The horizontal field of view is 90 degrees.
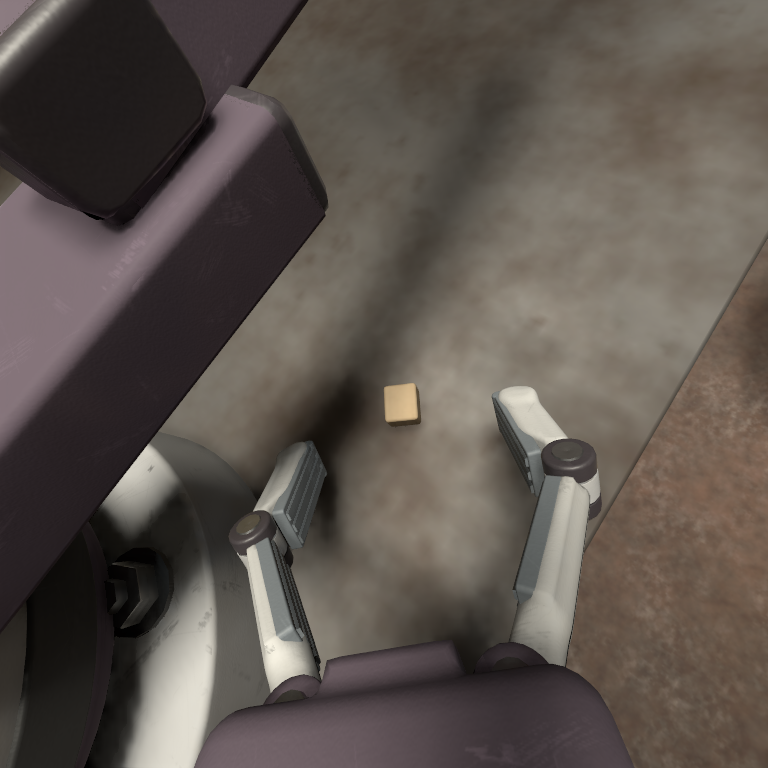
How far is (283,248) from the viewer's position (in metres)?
0.074

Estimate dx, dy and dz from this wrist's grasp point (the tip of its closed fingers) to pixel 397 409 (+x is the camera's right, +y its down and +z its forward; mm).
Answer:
(-1, -12, 31)

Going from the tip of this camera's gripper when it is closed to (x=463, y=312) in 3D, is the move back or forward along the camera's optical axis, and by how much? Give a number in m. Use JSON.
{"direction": "forward", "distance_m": 0.050}

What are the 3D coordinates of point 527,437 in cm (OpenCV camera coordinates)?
(3.8, 1.4, 10.2)

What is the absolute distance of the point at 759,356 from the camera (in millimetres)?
853

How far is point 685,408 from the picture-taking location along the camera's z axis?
85.5cm

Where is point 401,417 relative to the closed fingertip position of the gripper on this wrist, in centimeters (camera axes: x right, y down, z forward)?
(0.0, -0.8, 3.0)

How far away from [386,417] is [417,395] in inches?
0.64

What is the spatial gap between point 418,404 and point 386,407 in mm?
14

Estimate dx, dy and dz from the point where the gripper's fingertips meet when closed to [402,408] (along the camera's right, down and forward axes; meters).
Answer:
(0.001, -0.012, 0.031)

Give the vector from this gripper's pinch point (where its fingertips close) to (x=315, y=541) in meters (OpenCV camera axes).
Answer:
(-0.036, 0.044, 0.034)

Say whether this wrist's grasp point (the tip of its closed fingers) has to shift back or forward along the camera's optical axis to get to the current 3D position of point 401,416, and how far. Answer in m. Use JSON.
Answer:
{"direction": "forward", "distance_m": 0.030}

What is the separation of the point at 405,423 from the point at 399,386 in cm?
1.6

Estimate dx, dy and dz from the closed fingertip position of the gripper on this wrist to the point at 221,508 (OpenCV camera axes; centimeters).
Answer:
(-6.7, 2.4, 1.6)

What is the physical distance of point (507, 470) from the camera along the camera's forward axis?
152 millimetres

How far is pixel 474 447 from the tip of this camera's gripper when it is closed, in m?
0.043

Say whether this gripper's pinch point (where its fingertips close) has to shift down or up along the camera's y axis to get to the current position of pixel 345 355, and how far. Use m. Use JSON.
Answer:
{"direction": "up", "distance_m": 0.036}

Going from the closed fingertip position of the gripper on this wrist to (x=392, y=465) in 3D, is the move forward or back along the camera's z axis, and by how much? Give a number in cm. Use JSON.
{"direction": "forward", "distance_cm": 3.6}

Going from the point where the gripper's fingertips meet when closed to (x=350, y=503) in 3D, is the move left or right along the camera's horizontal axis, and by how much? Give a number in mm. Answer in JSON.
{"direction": "left", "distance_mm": 21}

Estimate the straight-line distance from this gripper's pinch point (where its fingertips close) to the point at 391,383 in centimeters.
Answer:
5.3
